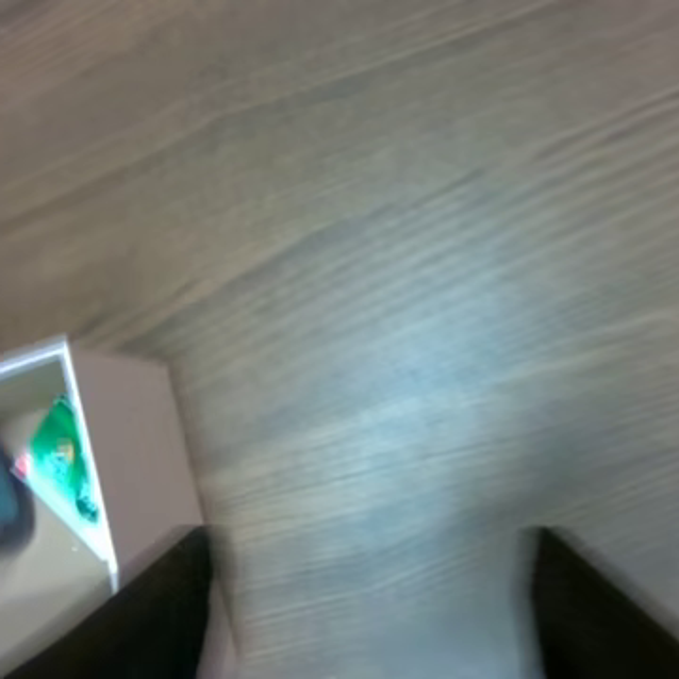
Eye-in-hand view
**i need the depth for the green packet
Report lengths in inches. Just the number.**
14.3

